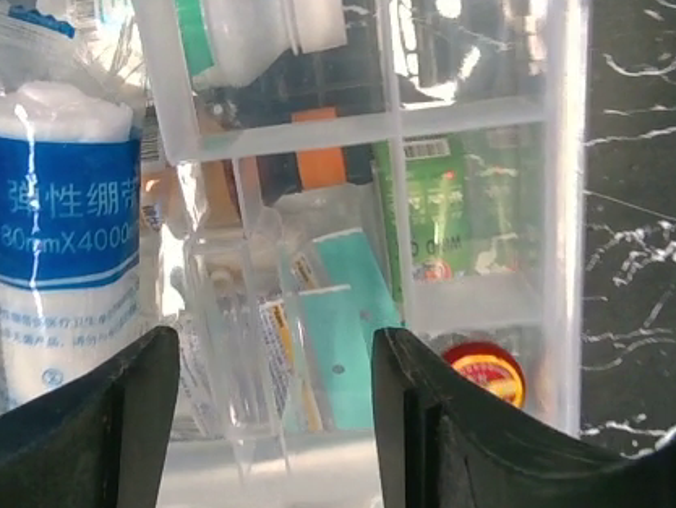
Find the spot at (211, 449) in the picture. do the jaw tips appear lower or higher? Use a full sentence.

The jaw tips are higher in the picture.

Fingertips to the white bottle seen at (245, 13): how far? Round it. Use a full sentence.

The separation between the fingertips and the white bottle seen at (245, 13) measures 4 in.

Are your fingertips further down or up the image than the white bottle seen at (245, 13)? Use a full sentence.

In the image, the fingertips appear further down.

